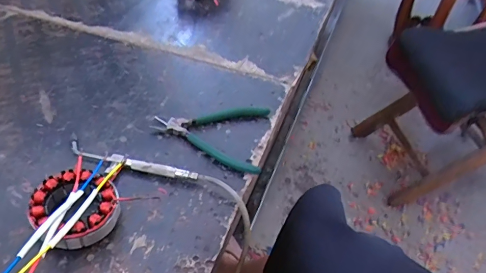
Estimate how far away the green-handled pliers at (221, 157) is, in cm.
53.5
